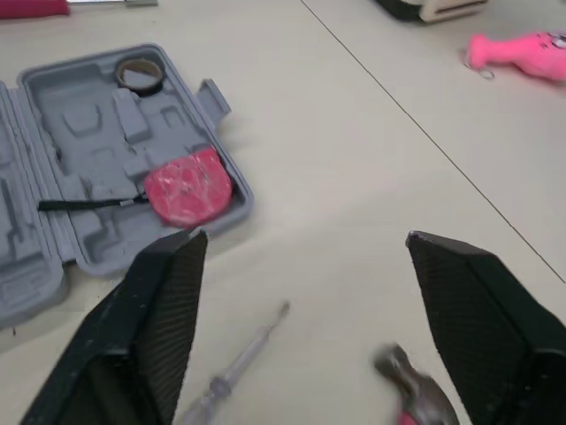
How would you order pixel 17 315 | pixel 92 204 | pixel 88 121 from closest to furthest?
pixel 17 315
pixel 92 204
pixel 88 121

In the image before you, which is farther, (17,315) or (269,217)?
(269,217)

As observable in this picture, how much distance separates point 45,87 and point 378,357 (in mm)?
336

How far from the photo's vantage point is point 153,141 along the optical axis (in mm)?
276

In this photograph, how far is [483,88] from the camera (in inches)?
15.32

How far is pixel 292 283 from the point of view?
0.804ft

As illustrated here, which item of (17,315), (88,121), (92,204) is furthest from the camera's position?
(88,121)

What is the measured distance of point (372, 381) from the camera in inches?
8.71

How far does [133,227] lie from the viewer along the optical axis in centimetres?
24.2

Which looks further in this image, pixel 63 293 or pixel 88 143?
pixel 88 143

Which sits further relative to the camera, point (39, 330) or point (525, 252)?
point (525, 252)

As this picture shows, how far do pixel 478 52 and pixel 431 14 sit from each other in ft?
0.23

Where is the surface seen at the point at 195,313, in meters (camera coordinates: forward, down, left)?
(0.089, 0.025, 0.022)

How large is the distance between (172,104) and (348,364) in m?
0.25

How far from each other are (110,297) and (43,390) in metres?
0.02

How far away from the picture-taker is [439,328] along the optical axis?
8.6 centimetres

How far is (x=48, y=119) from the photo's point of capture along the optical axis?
0.895ft

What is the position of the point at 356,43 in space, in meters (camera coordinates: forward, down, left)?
(0.393, -0.197, -0.085)

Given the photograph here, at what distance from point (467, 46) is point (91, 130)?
1.425ft

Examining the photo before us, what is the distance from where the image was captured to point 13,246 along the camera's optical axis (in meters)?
0.22

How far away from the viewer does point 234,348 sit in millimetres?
219

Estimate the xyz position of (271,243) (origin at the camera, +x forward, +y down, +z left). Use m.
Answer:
(0.258, 0.020, 0.008)

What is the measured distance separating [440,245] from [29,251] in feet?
0.79
